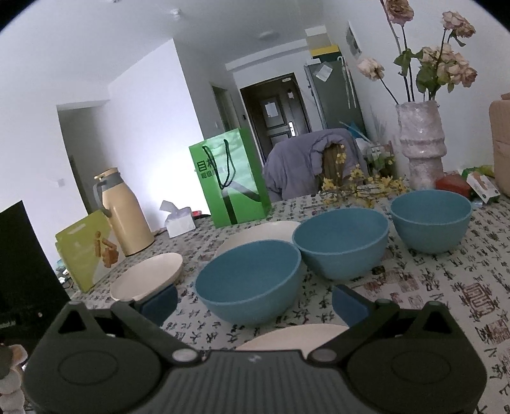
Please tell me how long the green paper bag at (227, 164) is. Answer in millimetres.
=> 277 millimetres
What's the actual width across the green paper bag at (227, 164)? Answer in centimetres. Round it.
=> 19 centimetres
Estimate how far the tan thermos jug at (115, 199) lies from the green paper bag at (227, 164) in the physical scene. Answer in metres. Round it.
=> 0.42 metres
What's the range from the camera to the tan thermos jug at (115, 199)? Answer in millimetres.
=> 734 millimetres
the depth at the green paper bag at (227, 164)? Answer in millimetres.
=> 682 millimetres
